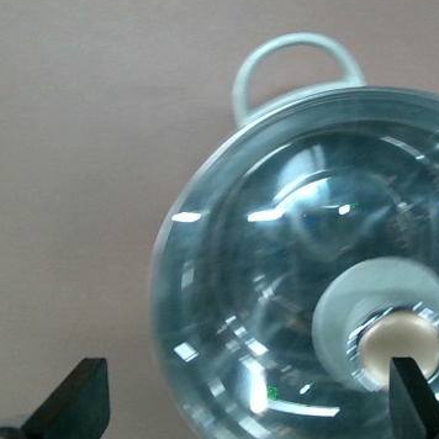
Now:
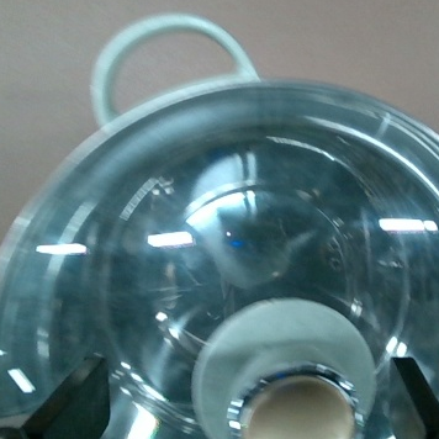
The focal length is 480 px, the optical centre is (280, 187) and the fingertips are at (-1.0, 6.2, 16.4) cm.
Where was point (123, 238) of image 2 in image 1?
[231, 216]
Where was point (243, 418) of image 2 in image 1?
[360, 341]
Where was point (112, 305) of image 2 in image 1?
[221, 273]
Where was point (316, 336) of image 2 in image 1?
[409, 283]
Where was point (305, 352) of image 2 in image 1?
[403, 295]
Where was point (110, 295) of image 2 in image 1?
[220, 265]
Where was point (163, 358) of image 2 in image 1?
[260, 318]
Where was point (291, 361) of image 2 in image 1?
[394, 301]
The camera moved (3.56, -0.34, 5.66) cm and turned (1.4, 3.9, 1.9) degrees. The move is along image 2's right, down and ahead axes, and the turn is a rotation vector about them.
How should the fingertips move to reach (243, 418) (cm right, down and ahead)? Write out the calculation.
In image 1: (360, 341)
Lens distortion: small
Corrected for the turn = (360, 341) rotated by (-1.4, -3.9, -1.9) degrees = (332, 350)
Shift in x = 332 - 243 = 89 px
Pixels from centre = 332 - 280 = 52 px
Depth = (focal length * move right - pixels from centre * move ahead) / shift = (480 * 3.56 - 52 * 5.66) / 89 = (1708.8 - 294.32) / 89 = 1414.48 / 89 = 15.9 cm
Right of the camera = (x - centre x) * depth / focal length = (243 - 280) * 15.9 / 480 = -1.2 cm
Down from the camera = (y - centre y) * depth / focal length = (418 - 187) * 15.9 / 480 = 7.7 cm
From the fingertips = (right, down, depth) - fingertips = (-1.2, 7.7, 15.9) - (-1.0, 6.2, 16.4) = (-0.2, 1.5, -0.5) cm
If I closed now, would that point be between the fingertips? maybe
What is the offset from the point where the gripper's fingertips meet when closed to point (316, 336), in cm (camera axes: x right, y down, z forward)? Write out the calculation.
In image 1: (409, 283)
Lens distortion: small
Corrected for the turn = (409, 283) rotated by (-1.4, -3.9, -1.9) degrees = (378, 290)
Shift in x = 378 - 316 = 62 px
Pixels from centre = 378 - 280 = 98 px
Depth = (focal length * move right - pixels from centre * move ahead) / shift = (480 * 3.56 - 98 * 5.66) / 62 = (1708.8 - 554.68) / 62 = 1154.12 / 62 = 18.6 cm
Right of the camera = (x - centre x) * depth / focal length = (316 - 280) * 18.6 / 480 = 1.4 cm
Down from the camera = (y - centre y) * depth / focal length = (336 - 187) * 18.6 / 480 = 5.8 cm
From the fingertips = (right, down, depth) - fingertips = (1.4, 5.8, 18.6) - (-1.0, 6.2, 16.4) = (2.4, -0.4, 2.2) cm
If I closed now, would that point be between the fingertips? no
